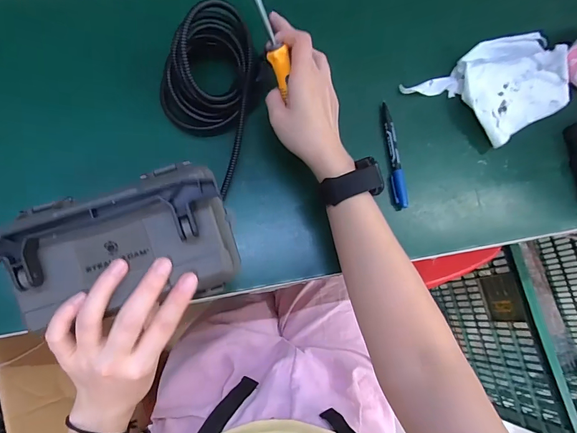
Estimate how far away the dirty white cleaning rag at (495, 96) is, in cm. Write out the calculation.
Edges: (399, 89), (568, 46)
Actual size parallel to the image plane ≈ 22.0 cm
Size in the image = √((568 − 399)² + (89 − 46)²) = 174 px
Focal length ≈ 360 px
Distance = focal length × actual size ÷ size in the image = 360 × 22.0 ÷ 174 = 45.5 cm
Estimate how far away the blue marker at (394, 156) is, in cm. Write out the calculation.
Edges: (385, 102), (398, 210)
Actual size parallel to the image plane ≈ 13.2 cm
Size in the image = √((398 − 385)² + (210 − 102)²) = 109 px
Distance = focal length × actual size ÷ size in the image = 360 × 13.2 ÷ 109 = 43.6 cm
